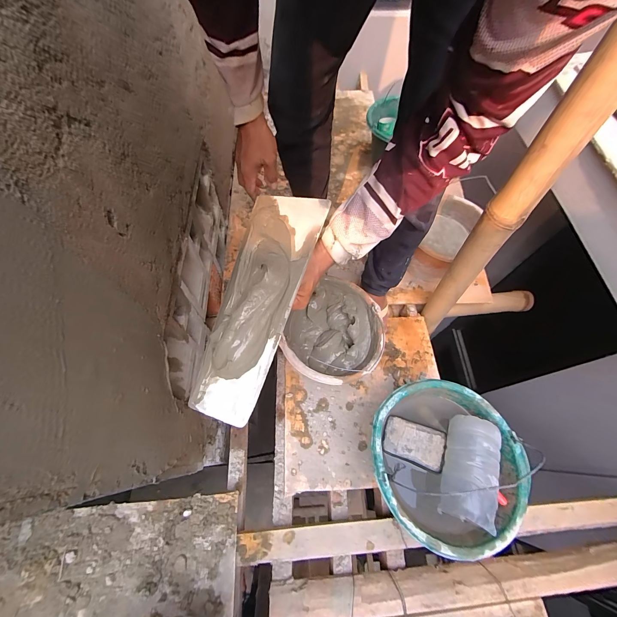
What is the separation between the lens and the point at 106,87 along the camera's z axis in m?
0.337

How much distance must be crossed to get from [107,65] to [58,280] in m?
0.283

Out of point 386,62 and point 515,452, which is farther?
point 386,62

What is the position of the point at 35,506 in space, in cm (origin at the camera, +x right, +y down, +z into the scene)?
(-20.7, 15.0, 21.5)

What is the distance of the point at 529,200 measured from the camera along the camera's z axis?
461mm

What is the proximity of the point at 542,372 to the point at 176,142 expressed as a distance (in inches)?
59.10

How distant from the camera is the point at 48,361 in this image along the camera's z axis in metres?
0.235

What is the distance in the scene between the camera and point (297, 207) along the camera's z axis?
383mm

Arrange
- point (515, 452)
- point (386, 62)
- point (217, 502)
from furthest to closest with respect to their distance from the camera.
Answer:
1. point (386, 62)
2. point (217, 502)
3. point (515, 452)

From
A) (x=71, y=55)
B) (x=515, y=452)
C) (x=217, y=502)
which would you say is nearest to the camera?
(x=71, y=55)

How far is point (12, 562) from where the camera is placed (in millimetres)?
504

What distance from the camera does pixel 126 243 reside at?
365mm

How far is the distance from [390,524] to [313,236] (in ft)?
1.948

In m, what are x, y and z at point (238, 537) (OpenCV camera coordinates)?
(-0.135, 0.444, 0.550)

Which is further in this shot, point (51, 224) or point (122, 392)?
point (122, 392)

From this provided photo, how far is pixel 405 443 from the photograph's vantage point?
543 millimetres

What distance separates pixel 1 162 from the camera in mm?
210

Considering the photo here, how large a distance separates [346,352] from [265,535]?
39.8cm

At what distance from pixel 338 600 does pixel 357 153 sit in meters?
1.344

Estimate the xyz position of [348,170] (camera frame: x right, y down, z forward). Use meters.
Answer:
(0.153, -0.533, 1.095)

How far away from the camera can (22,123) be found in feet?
0.750

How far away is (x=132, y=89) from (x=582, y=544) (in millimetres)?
1153

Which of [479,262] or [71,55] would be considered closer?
[71,55]
